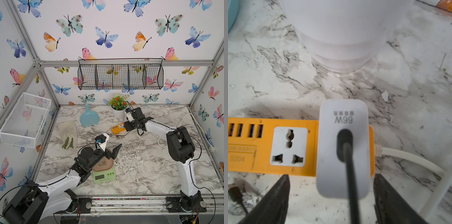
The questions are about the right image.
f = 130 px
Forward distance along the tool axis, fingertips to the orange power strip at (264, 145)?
0.031 meters
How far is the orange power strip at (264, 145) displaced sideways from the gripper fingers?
left 0.062 meters
